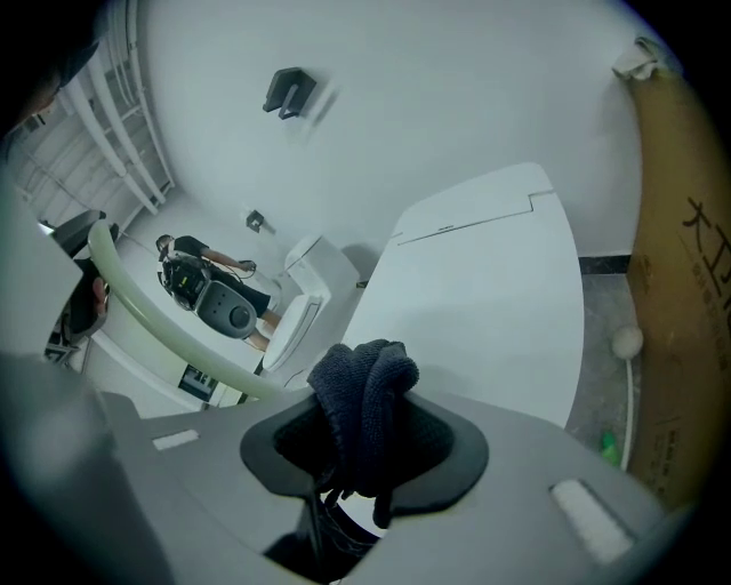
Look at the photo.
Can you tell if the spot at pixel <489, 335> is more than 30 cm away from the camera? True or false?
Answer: False
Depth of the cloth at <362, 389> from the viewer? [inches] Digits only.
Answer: 3.2
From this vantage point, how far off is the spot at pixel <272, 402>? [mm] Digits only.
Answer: 70
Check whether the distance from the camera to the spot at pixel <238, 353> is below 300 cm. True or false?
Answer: True
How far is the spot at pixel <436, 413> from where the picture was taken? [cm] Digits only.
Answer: 6.4
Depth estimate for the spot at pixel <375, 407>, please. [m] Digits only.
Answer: 0.076
